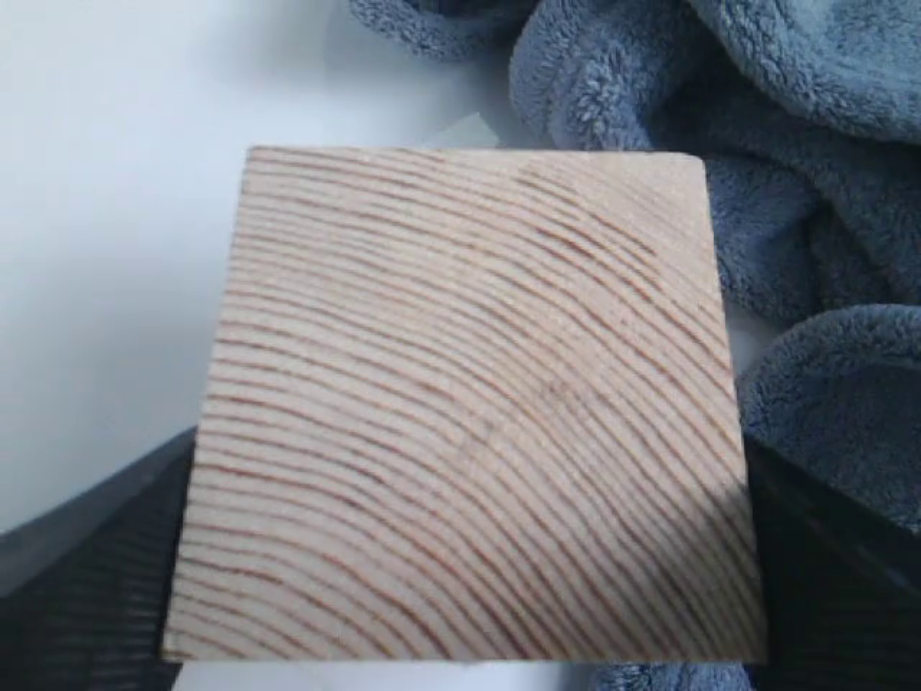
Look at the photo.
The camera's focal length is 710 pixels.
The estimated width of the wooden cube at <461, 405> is seven centimetres.
